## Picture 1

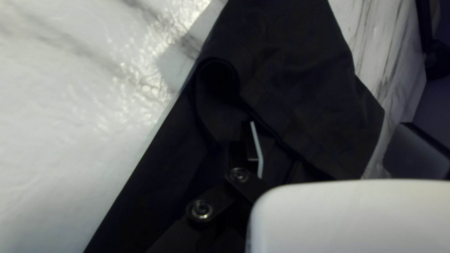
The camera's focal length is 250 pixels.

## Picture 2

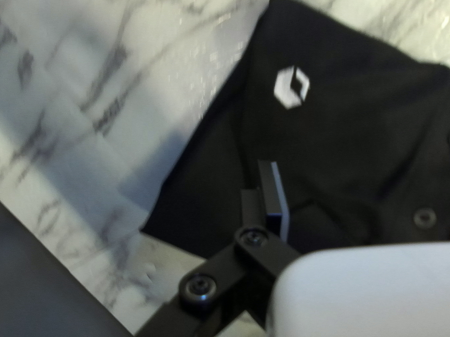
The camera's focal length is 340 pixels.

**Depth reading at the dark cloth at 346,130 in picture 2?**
About 0.210 metres

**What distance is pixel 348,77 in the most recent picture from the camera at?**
About 0.200 metres

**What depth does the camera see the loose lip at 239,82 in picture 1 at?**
About 0.165 metres

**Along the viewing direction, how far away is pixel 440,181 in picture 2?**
About 0.202 metres

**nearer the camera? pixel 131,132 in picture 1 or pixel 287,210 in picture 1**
Pixel 287,210 in picture 1

